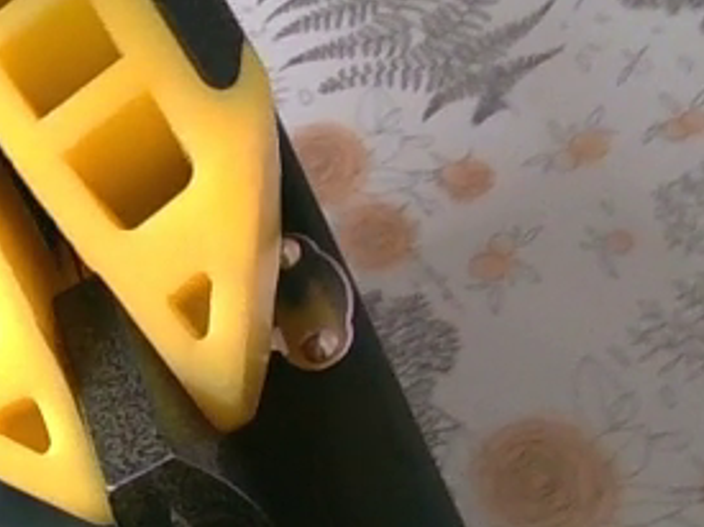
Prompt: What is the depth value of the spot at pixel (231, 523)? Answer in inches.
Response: about 4 inches

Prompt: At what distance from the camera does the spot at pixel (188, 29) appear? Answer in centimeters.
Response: about 9 centimeters

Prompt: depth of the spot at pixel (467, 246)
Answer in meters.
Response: about 0.35 meters

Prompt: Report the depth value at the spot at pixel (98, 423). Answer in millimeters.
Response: about 94 millimeters

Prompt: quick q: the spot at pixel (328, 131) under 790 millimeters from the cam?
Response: yes

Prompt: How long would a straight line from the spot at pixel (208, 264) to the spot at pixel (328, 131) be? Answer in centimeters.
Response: about 30 centimeters

